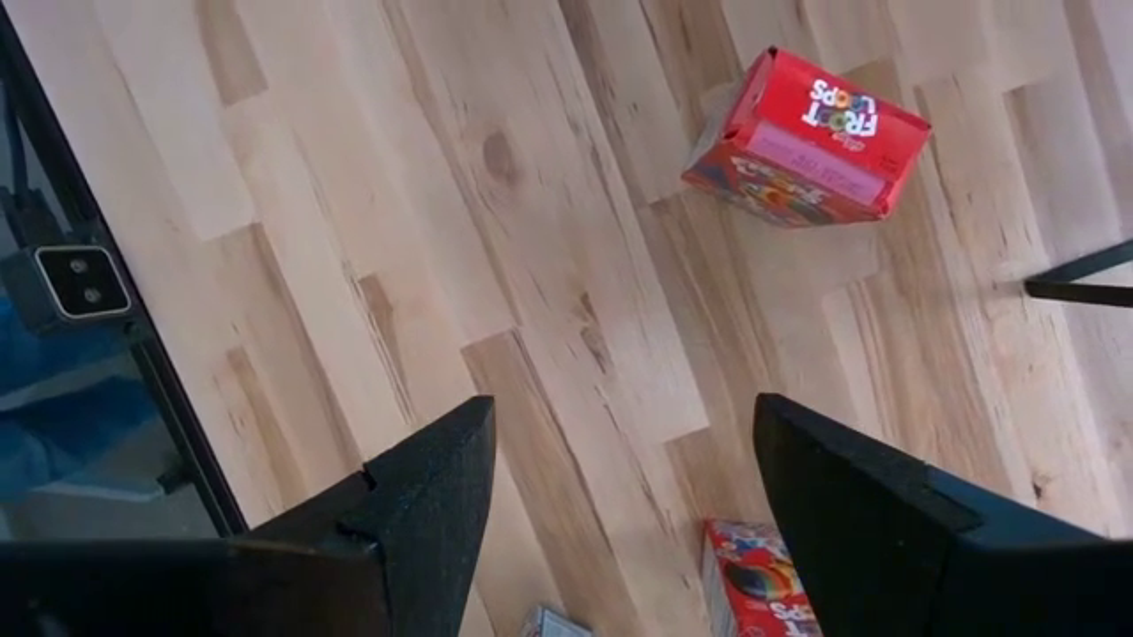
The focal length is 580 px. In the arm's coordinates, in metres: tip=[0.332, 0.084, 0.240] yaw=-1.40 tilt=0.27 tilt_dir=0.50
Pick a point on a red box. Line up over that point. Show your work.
Red box: pixel (808, 151)
Going straight down, the gripper lands at: (633, 308)
Error right in the image ≈ 0.066 m
Error up in the image ≈ 0.072 m
Image right, in the arm's axes = (cos(yaw), sin(yaw)) = (cos(-1.40), sin(-1.40)) = (0.170, -0.985)
Image up, in the arm's axes = (-sin(yaw), cos(yaw)) = (0.985, 0.170)
Move = error right × image right + error up × image up = 0.066 × (0.170, -0.985) + 0.072 × (0.985, 0.170) = (0.082, -0.053) m
Target = tip + move = (0.332, 0.084) + (0.082, -0.053) = (0.414, 0.031) m
Length of the move = √(0.082² + (-0.053)²) = 0.098 m
Already lined up (within 0.02 m)? 0.098 ≥ 0.02, so no
